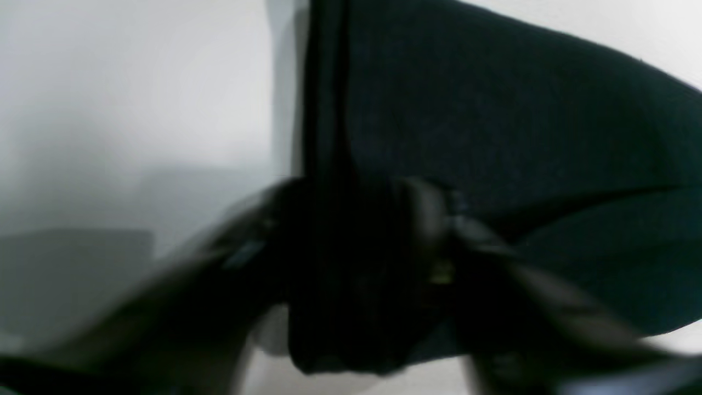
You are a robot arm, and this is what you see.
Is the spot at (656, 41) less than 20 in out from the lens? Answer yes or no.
Yes.

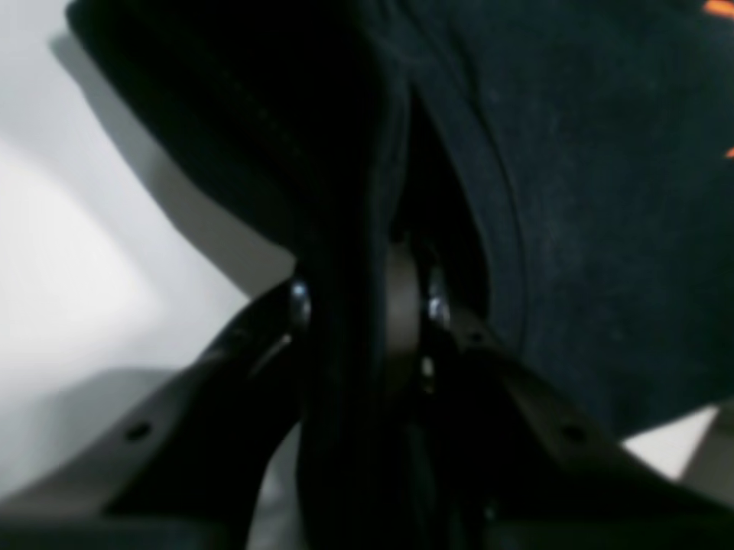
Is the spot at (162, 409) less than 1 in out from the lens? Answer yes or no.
No.

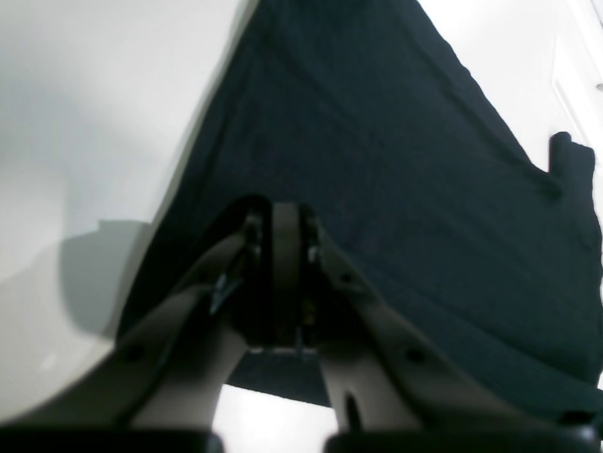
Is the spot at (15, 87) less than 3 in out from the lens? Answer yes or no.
No.

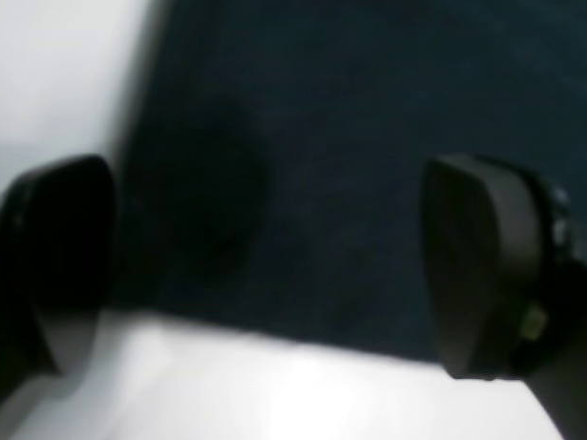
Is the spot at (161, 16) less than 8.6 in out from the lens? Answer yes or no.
Yes.

